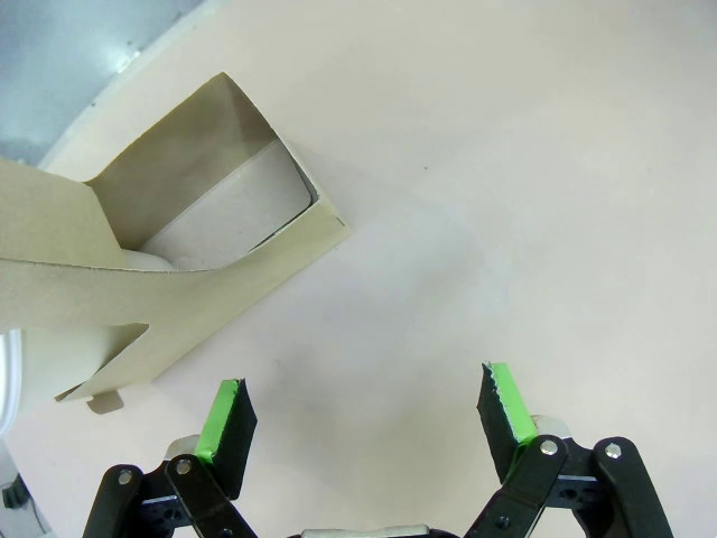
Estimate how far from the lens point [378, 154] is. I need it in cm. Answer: 24.8 cm
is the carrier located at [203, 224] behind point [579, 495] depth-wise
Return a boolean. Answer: True
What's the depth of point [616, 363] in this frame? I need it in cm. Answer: 21.6 cm
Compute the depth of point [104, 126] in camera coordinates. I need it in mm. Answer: 284 mm
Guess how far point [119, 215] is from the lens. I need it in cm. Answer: 21.2 cm
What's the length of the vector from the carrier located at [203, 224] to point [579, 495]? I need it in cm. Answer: 25.6 cm
